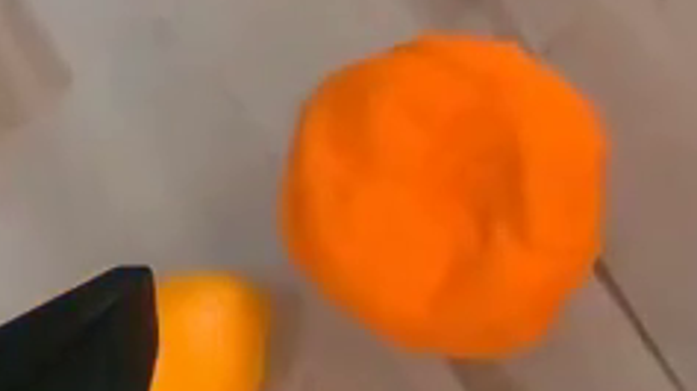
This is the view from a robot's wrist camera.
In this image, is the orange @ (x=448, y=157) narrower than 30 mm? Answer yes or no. No
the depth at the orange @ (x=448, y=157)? 19.6 cm
